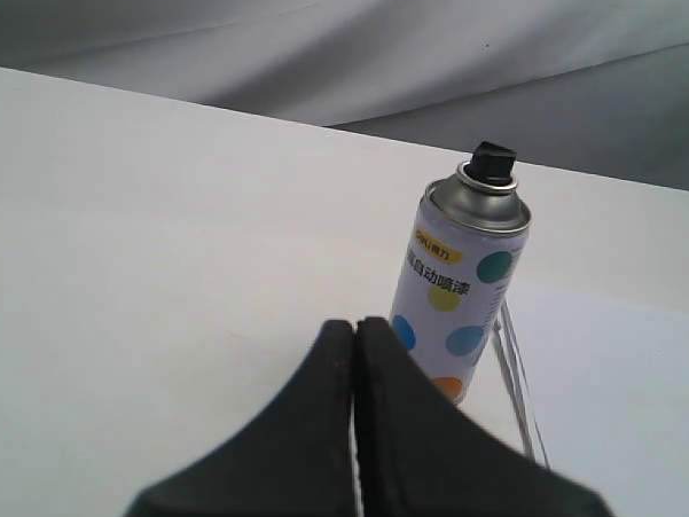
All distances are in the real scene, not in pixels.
**Question:** Pixel (688, 402) to pixel (147, 91), how far?
**Answer:** approximately 804 mm

**Question:** Pixel (271, 315) to pixel (533, 337), how far?
**Answer:** approximately 196 mm

**Question:** Pixel (541, 384) to pixel (454, 81), how far?
**Answer:** approximately 606 mm

**Question:** Is pixel (454, 81) farther from the camera than pixel (40, 239)?
**Answer:** yep

**Question:** Nearer to camera: pixel (147, 91), or pixel (541, 384)?
**Answer:** pixel (541, 384)

